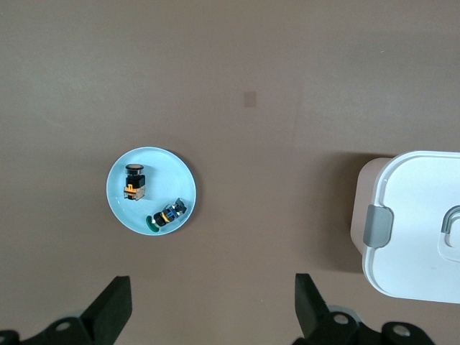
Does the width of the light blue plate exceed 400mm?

No.

